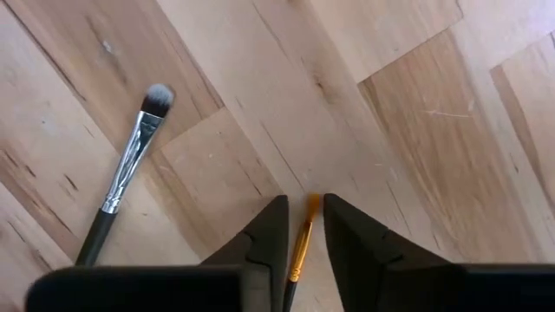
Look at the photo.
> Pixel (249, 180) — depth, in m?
Roughly 0.105 m.
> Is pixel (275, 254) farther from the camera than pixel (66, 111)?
No.
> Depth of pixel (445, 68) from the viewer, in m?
Roughly 0.098 m.
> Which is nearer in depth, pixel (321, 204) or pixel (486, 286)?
Pixel (486, 286).
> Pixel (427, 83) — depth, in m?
Roughly 0.099 m.
